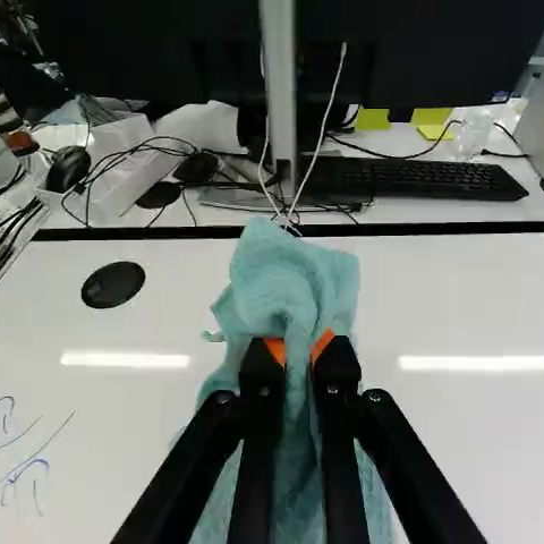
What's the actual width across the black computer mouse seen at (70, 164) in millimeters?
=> About 65 mm.
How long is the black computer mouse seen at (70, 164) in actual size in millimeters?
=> Estimated 93 mm.
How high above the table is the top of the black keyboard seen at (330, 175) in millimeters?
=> Its top is 34 mm up.
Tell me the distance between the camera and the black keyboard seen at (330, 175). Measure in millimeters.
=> It's about 526 mm away.
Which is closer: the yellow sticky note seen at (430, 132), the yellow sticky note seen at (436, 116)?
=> The yellow sticky note seen at (436, 116) is closest.
